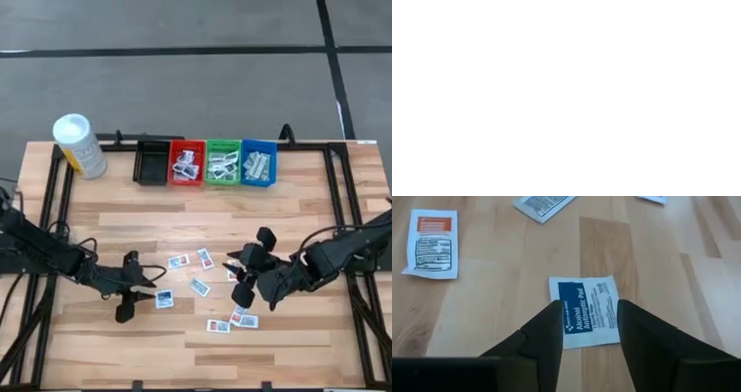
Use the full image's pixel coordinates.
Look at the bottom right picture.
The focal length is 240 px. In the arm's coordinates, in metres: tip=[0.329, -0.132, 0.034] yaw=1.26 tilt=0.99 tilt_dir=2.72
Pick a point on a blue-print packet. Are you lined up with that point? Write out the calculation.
Blue-print packet: pixel (587, 312)
Going straight down, the gripper lands at: (575, 343)
Offset right in the image: about 0.008 m
Offset up in the image: about 0.021 m
Image right, in the arm's axes = (cos(yaw), sin(yaw)) = (cos(1.26), sin(1.26)) = (0.306, 0.952)
Image up, in the arm's axes = (-sin(yaw), cos(yaw)) = (-0.952, 0.306)
Move = offset right * image right + offset up * image up = 0.008 * (0.306, 0.952) + 0.021 * (-0.952, 0.306) = (-0.018, 0.014) m
Target = tip + move = (0.329, -0.132) + (-0.018, 0.014) = (0.311, -0.118) m
Length of the move = sqrt((-0.018)^2 + 0.014^2) = 0.023 m
Lined up (within 0.02 m)? 0.023 >= 0.02, so no
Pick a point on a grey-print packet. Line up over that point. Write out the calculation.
Grey-print packet: pixel (547, 198)
Going straight down, the gripper lands at: (575, 343)
Offset right in the image: about -0.026 m
Offset up in the image: about 0.125 m
Image right, in the arm's axes = (cos(yaw), sin(yaw)) = (cos(1.26), sin(1.26)) = (0.306, 0.952)
Image up, in the arm's axes = (-sin(yaw), cos(yaw)) = (-0.952, 0.306)
Move = offset right * image right + offset up * image up = -0.026 * (0.306, 0.952) + 0.125 * (-0.952, 0.306) = (-0.127, 0.013) m
Target = tip + move = (0.329, -0.132) + (-0.127, 0.013) = (0.202, -0.119) m
Length of the move = sqrt((-0.127)^2 + 0.013^2) = 0.128 m
Lined up before the move (within 0.02 m)? 0.128 >= 0.02, so no
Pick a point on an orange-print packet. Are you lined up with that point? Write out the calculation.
Orange-print packet: pixel (432, 243)
Going straight down, the gripper lands at: (575, 343)
Offset right in the image: about -0.102 m
Offset up in the image: about 0.062 m
Image right, in the arm's axes = (cos(yaw), sin(yaw)) = (cos(1.26), sin(1.26)) = (0.306, 0.952)
Image up, in the arm's axes = (-sin(yaw), cos(yaw)) = (-0.952, 0.306)
Move = offset right * image right + offset up * image up = -0.102 * (0.306, 0.952) + 0.062 * (-0.952, 0.306) = (-0.090, -0.078) m
Target = tip + move = (0.329, -0.132) + (-0.090, -0.078) = (0.239, -0.210) m
Length of the move = sqrt((-0.090)^2 + (-0.078)^2) = 0.119 m
Lined up (within 0.02 m)? 0.119 >= 0.02, so no
